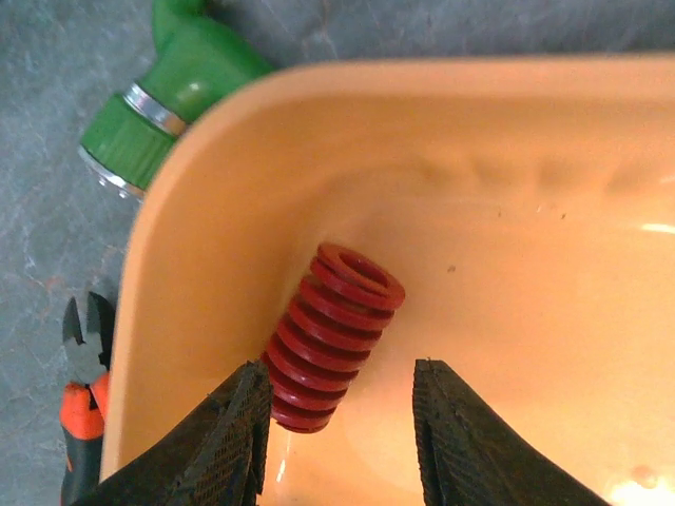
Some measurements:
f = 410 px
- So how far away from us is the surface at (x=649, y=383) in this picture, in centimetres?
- Maybe 10.7 centimetres.
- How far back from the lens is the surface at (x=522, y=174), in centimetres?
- 11.2 centimetres.
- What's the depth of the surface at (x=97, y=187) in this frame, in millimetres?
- It's about 196 millimetres away.
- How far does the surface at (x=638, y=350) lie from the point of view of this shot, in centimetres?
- Estimated at 10.8 centimetres.
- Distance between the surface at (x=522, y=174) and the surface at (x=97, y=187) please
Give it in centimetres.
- About 18.7 centimetres.
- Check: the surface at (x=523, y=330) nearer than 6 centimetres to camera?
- No.
